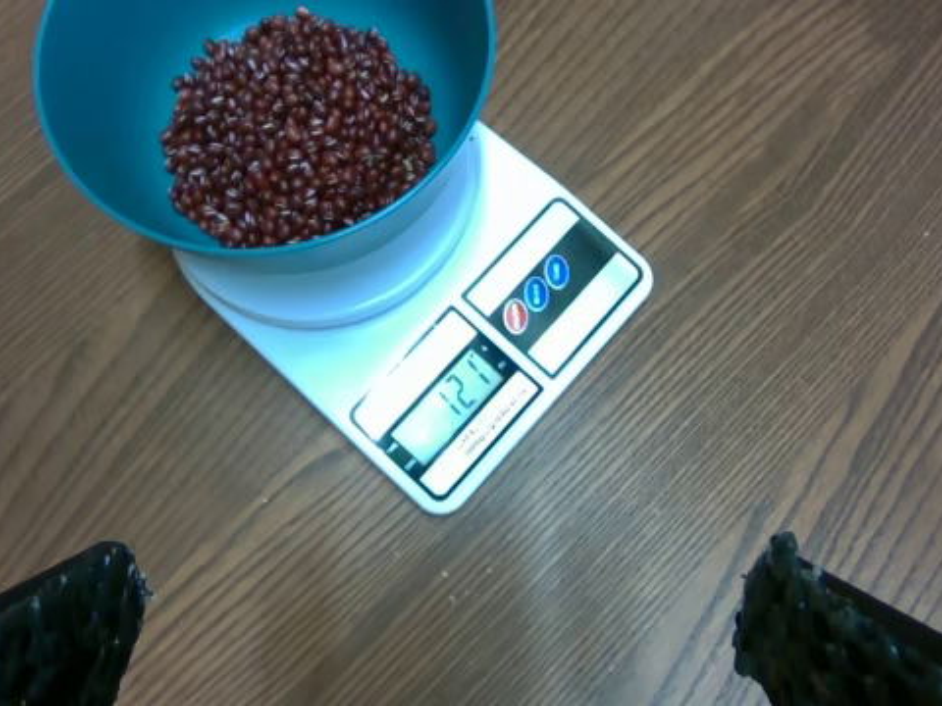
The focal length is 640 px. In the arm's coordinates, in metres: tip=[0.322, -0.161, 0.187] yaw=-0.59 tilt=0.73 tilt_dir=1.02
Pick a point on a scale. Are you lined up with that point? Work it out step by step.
Scale: at (434, 340)
Going straight down, the gripper lands at: (464, 548)
Offset right in the image ≈ -0.013 m
Offset up in the image ≈ 0.089 m
Image right, in the arm's axes = (cos(yaw), sin(yaw)) = (cos(-0.59), sin(-0.59)) = (0.831, -0.556)
Image up, in the arm's axes = (-sin(yaw), cos(yaw)) = (0.556, 0.831)
Move = offset right * image right + offset up * image up = -0.013 * (0.831, -0.556) + 0.089 * (0.556, 0.831) = (0.039, 0.081) m
New position = tip + move = (0.322, -0.161) + (0.039, 0.081) = (0.361, -0.080) m
Length of the move = sqrt(0.039^2 + 0.081^2) = 0.090 m
Lined up (within 0.02 m)? 0.090 >= 0.02, so no
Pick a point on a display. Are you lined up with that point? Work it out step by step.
Display: at (452, 403)
Going straight down, the gripper lands at: (464, 548)
Offset right in the image ≈ -0.005 m
Offset up in the image ≈ 0.062 m
Image right, in the arm's axes = (cos(yaw), sin(yaw)) = (cos(-0.59), sin(-0.59)) = (0.831, -0.556)
Image up, in the arm's axes = (-sin(yaw), cos(yaw)) = (0.556, 0.831)
Move = offset right * image right + offset up * image up = -0.005 * (0.831, -0.556) + 0.062 * (0.556, 0.831) = (0.030, 0.054) m
New position = tip + move = (0.322, -0.161) + (0.030, 0.054) = (0.352, -0.107) m
Length of the move = sqrt(0.030^2 + 0.054^2) = 0.062 m
Lined up (within 0.02 m)? 0.062 >= 0.02, so no
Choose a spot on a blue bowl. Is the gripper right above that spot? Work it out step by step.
Blue bowl: at (116, 48)
Going straight down, the gripper lands at: (464, 548)
Offset right in the image ≈ -0.142 m
Offset up in the image ≈ 0.198 m
Image right, in the arm's axes = (cos(yaw), sin(yaw)) = (cos(-0.59), sin(-0.59)) = (0.831, -0.556)
Image up, in the arm's axes = (-sin(yaw), cos(yaw)) = (0.556, 0.831)
Move = offset right * image right + offset up * image up = -0.142 * (0.831, -0.556) + 0.198 * (0.556, 0.831) = (-0.008, 0.243) m
New position = tip + move = (0.322, -0.161) + (-0.008, 0.243) = (0.314, 0.082) m
Length of the move = sqrt((-0.008)^2 + 0.243^2) = 0.243 m
Lined up (within 0.02 m)? 0.243 >= 0.02, so no
